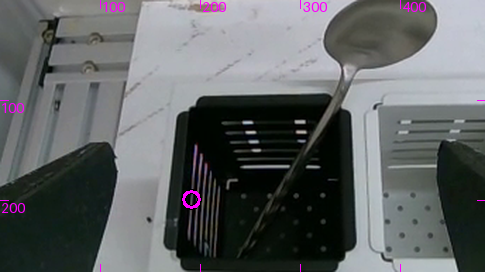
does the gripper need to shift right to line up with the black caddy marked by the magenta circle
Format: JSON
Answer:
{"result": false}
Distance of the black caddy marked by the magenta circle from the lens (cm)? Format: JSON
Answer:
{"result_cm": 27}
